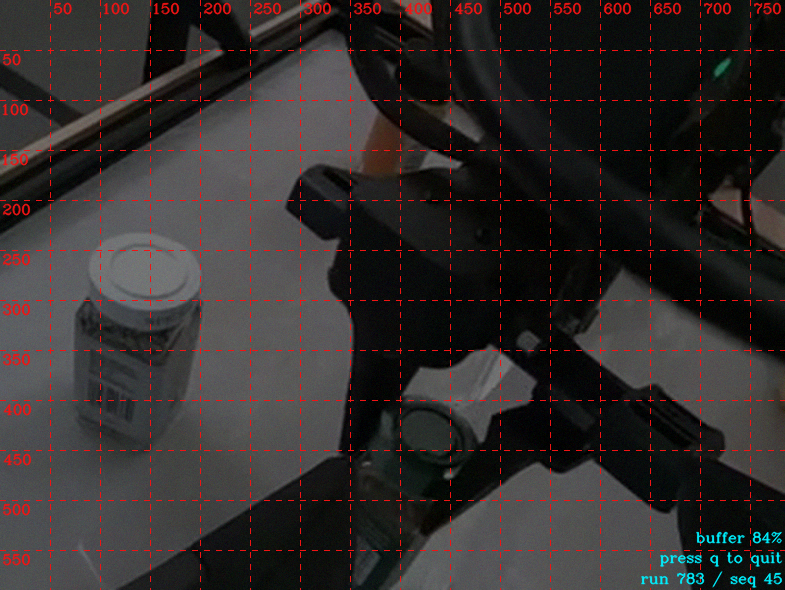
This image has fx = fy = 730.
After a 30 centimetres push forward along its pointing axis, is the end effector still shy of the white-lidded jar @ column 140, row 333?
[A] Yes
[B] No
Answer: [B] No
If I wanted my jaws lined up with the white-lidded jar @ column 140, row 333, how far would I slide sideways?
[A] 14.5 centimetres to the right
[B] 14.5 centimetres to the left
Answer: [B] 14.5 centimetres to the left
